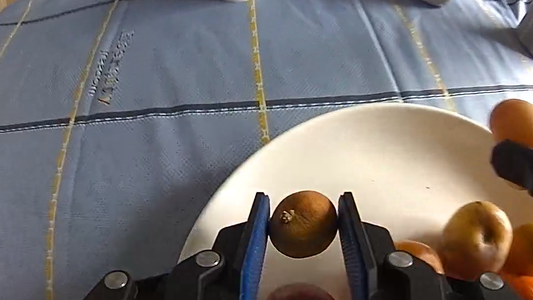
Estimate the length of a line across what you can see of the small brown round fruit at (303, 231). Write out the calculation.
True size ≈ 2.6 cm
Edges: (303, 190), (303, 258)
Apparent size = 258 − 190 = 68 px
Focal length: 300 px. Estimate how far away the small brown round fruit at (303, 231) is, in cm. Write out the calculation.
Distance from the camera = focal length × true size / apparent size = 300 × 2.6 / 68 = 11.5 cm
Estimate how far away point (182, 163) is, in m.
0.185
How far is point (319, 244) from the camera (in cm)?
10.8
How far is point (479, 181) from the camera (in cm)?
18.4
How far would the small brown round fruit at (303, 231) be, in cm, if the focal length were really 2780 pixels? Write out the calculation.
Distance from the camera = focal length × true size / apparent size = 2780 × 2.6 / 68 = 106.3 cm
